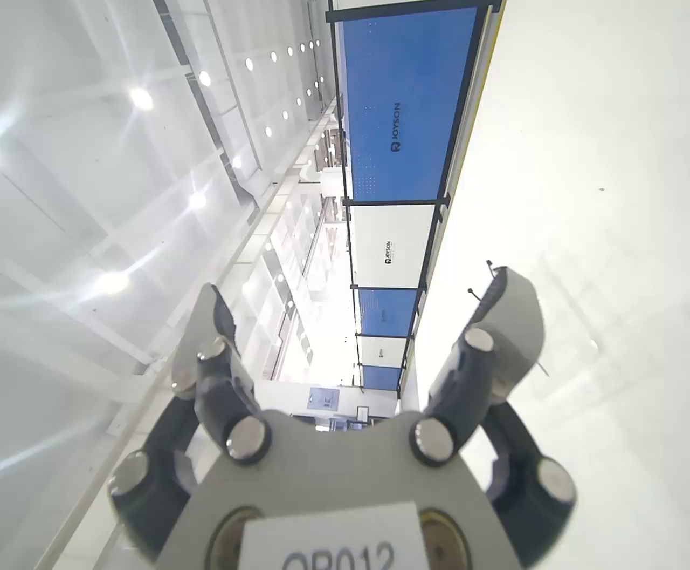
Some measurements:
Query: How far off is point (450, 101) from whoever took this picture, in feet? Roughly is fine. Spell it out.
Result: Six feet
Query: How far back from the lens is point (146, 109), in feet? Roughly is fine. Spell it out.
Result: Thirteen feet
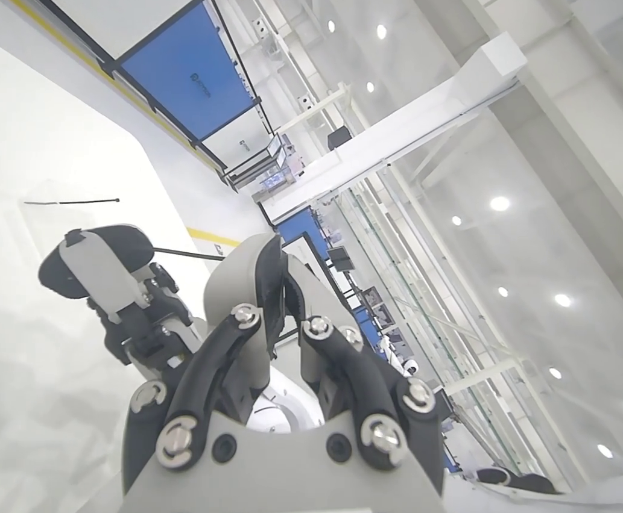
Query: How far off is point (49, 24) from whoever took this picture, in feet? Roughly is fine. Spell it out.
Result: Four feet
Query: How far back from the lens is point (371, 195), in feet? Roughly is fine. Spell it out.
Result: Seventeen feet
